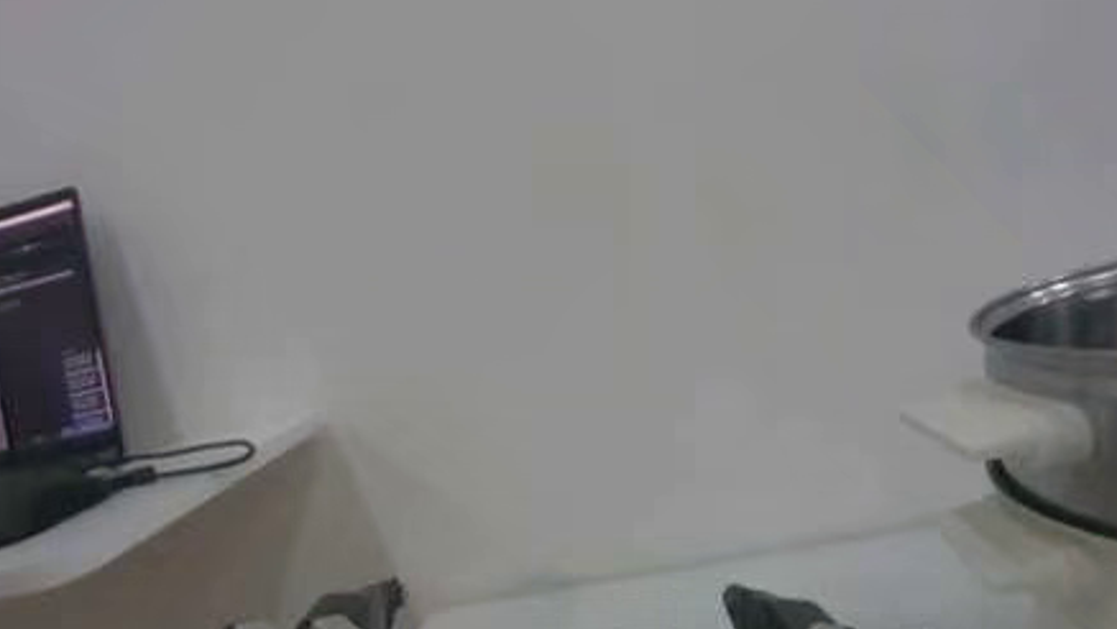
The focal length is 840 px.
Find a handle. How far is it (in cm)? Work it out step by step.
Location: (995, 423)
Edges: (916, 404), (1089, 448)
Size in the image = √((1089 - 916)² + (448 - 404)²) = 179 px
Physical size ≈ 7.6 cm
Depth = focal length × physical size / size in the image = 840 × 7.6 / 179 = 35.7 cm
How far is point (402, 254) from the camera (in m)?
0.760
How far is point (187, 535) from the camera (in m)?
0.843
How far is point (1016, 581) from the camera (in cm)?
34.4
